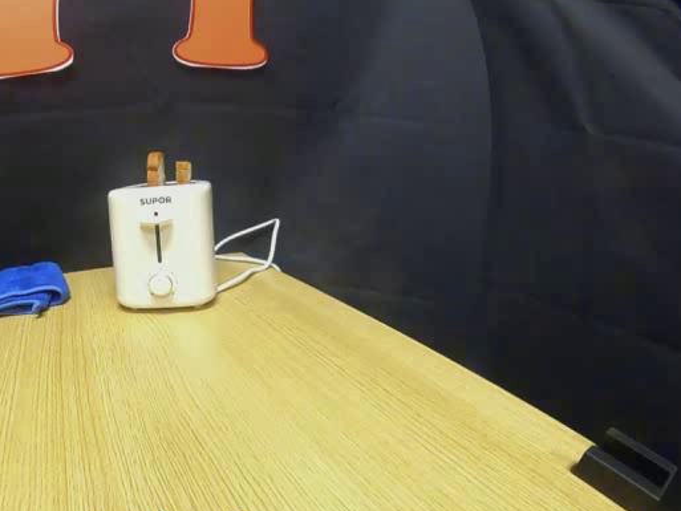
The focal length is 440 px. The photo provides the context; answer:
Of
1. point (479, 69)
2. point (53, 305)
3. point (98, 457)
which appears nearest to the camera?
point (98, 457)

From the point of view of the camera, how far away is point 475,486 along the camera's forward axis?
0.209 metres

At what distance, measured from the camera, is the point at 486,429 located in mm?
274

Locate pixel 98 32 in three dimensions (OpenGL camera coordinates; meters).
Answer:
(-0.335, 0.448, -0.536)

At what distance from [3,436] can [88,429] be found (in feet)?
0.209

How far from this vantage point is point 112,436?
220 mm

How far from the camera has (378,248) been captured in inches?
32.29

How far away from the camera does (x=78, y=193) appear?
0.596m

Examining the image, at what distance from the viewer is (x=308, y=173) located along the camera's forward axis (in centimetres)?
81.9

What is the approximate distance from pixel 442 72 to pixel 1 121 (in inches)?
29.45

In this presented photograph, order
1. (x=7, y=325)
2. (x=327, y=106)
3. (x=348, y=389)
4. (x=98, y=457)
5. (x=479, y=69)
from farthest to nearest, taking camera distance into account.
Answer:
(x=327, y=106) → (x=479, y=69) → (x=7, y=325) → (x=348, y=389) → (x=98, y=457)

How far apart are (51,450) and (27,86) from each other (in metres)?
0.628

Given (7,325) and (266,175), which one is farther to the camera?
(266,175)

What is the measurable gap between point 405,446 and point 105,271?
615 millimetres

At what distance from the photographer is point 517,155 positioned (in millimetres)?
674

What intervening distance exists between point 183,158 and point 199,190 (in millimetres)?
240

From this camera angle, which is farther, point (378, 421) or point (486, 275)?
point (486, 275)

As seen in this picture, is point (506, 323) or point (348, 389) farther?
point (506, 323)

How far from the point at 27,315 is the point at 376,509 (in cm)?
49.8

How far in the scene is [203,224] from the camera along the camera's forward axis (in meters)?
0.492

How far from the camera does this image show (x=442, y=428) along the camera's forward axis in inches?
10.77

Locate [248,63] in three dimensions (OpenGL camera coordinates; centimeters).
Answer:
(-12.7, 39.9, -69.0)

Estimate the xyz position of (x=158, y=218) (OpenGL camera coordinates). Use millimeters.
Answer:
(-204, 54, -457)
